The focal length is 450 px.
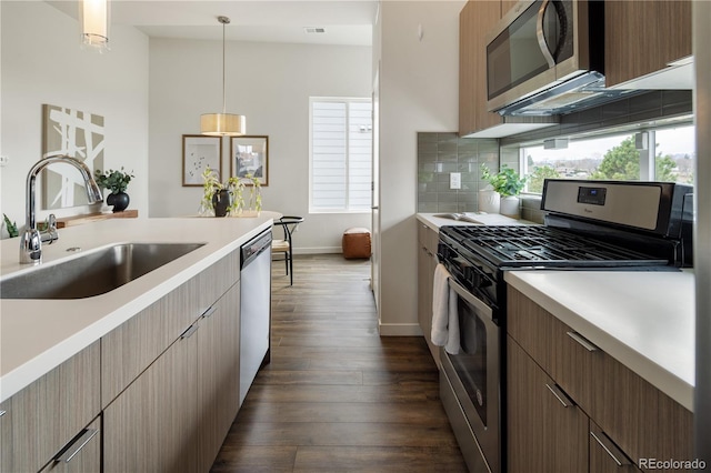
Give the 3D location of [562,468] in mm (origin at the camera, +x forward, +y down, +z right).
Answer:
(965, 498, 446)

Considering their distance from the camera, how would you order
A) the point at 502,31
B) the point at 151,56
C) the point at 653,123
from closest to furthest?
1. the point at 653,123
2. the point at 502,31
3. the point at 151,56

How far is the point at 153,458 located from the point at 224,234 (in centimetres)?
105

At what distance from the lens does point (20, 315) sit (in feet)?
2.60

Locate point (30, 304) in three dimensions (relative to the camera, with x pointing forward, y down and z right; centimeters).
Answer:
(86, 13, -62)

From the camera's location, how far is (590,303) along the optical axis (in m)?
0.92

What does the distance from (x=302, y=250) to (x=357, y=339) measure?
3781 millimetres

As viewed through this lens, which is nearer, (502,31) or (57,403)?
(57,403)

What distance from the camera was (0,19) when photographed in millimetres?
3926

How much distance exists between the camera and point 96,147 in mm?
5309

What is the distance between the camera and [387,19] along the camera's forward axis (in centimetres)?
315

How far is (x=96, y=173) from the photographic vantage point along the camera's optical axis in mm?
5359

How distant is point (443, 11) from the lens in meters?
3.13

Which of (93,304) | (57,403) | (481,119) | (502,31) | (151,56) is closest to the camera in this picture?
(57,403)

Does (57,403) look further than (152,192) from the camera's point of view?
No

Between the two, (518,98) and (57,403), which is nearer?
(57,403)

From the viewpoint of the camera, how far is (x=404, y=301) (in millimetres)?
3281

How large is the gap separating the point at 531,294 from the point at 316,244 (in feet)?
19.2

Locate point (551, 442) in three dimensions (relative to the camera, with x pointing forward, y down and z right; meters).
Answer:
(1.02, 0.47, 0.44)

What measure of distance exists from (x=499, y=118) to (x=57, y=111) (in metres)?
4.48

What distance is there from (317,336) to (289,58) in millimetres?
4832

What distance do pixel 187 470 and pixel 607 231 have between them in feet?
5.39

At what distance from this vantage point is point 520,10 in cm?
182
